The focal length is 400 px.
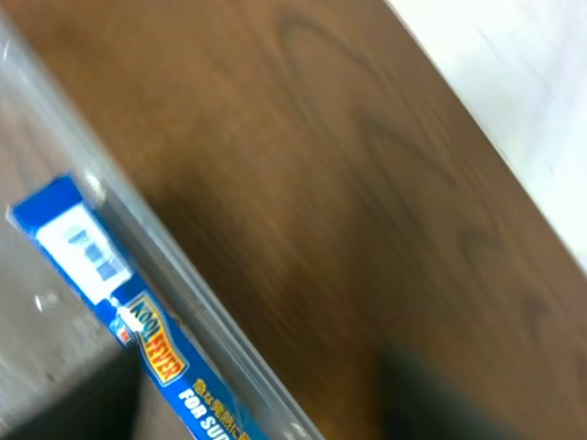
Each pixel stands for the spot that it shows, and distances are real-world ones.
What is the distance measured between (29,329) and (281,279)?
16.1 centimetres

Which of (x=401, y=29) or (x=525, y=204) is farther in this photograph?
(x=525, y=204)

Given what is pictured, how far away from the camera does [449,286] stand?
34.3cm

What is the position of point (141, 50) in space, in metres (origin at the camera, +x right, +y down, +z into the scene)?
(-0.107, -0.119, 0.268)

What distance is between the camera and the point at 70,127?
9.59 inches

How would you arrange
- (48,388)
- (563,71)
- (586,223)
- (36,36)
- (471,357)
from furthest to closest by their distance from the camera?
(586,223) > (471,357) > (563,71) > (36,36) > (48,388)

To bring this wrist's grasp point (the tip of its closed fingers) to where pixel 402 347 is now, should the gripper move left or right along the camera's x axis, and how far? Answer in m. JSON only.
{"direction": "right", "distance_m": 0.093}

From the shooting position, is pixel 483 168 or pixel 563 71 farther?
pixel 483 168

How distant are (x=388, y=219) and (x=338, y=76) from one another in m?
0.124

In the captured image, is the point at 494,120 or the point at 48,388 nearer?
the point at 48,388

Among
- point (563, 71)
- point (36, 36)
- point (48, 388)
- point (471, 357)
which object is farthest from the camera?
point (471, 357)

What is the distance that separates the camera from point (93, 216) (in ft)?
0.492

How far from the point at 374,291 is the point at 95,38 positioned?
0.272 m

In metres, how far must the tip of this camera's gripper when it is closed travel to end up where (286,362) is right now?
0.195

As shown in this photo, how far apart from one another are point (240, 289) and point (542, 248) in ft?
0.972

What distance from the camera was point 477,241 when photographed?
0.362 metres

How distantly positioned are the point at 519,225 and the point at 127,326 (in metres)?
0.361

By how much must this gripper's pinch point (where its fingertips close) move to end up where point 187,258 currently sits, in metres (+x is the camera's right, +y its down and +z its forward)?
(-0.063, -0.009, 0.167)

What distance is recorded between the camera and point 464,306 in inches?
13.63

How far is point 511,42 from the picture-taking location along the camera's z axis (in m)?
0.308

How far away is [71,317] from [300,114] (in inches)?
8.45

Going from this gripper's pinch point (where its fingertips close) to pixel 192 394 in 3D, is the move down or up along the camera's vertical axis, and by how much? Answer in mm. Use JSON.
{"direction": "down", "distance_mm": 37}

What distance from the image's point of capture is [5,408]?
0.210 m

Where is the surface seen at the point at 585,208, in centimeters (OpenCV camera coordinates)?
(25.2, -1.0, 36.4)

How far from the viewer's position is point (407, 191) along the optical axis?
340mm

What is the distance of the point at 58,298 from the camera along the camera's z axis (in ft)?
0.747

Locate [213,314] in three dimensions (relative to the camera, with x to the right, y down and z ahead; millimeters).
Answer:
(-54, 63, 262)
